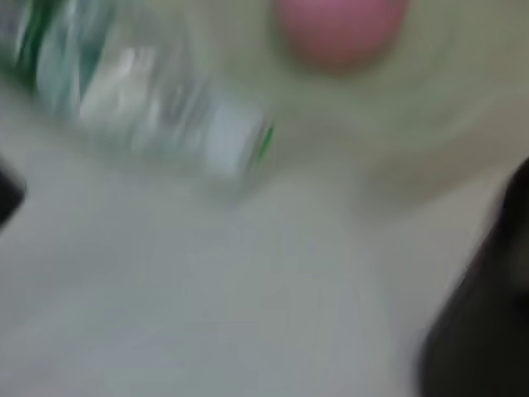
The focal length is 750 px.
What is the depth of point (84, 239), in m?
0.33
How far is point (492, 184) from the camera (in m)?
0.34
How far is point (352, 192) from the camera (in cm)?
33.7
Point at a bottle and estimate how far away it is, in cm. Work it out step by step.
Pixel: (100, 60)
Edge pixels: (53, 114), (133, 0)
Apparent size = sqrt((133 - 53)**2 + (114 - 0)**2) = 139 px
Actual size ~ 5.8 cm
Distance from the camera = focal length * actual size / apparent size = 750 * 5.8 / 139 = 31.3 cm
